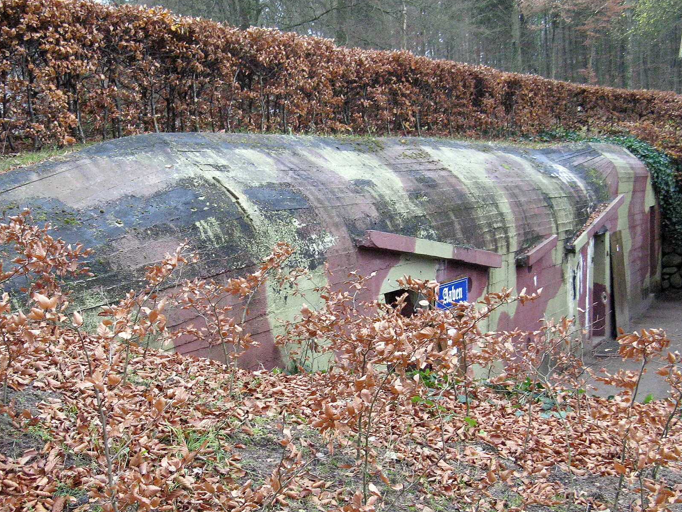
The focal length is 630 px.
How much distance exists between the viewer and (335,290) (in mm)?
6527

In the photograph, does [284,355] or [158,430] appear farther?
[284,355]

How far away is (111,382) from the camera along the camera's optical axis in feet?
8.33

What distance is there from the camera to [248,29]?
905 cm

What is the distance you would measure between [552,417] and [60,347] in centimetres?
407

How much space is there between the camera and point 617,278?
45.7ft

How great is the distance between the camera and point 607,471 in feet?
14.5

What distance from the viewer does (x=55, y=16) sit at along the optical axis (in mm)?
6992

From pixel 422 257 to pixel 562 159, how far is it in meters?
7.28

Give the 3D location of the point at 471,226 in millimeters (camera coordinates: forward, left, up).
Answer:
(8891, -1845, 421)

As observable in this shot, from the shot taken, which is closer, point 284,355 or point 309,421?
point 309,421

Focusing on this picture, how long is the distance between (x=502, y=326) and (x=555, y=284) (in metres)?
2.15

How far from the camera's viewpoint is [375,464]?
3.82m

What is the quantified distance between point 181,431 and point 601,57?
125ft

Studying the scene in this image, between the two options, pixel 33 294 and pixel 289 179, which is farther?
pixel 289 179

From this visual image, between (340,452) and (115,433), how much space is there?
5.30 feet

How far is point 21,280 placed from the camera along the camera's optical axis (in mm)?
4769

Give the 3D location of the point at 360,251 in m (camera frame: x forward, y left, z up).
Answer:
(6.91, -0.21, 0.05)

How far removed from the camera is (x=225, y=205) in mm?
6024

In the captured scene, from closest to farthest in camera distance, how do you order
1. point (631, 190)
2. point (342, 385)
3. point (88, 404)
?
1. point (88, 404)
2. point (342, 385)
3. point (631, 190)

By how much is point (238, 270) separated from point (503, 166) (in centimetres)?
681

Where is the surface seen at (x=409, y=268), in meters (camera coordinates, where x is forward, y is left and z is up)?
(7.58, -0.82, -0.15)

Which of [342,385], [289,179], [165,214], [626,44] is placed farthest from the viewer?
[626,44]
